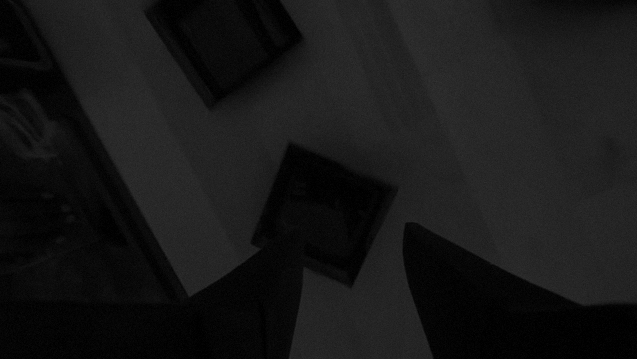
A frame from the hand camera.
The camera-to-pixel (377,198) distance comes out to 0.17 metres.
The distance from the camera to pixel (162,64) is 0.18 metres.
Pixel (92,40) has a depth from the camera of 0.19 metres.
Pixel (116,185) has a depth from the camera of 0.20 metres.
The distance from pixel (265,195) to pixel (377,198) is 0.07 metres.
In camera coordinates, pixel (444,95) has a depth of 0.17 metres.
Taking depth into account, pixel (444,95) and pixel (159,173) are 0.17 metres apart.
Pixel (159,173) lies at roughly 0.20 metres from the camera.
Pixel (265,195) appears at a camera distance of 0.19 metres.
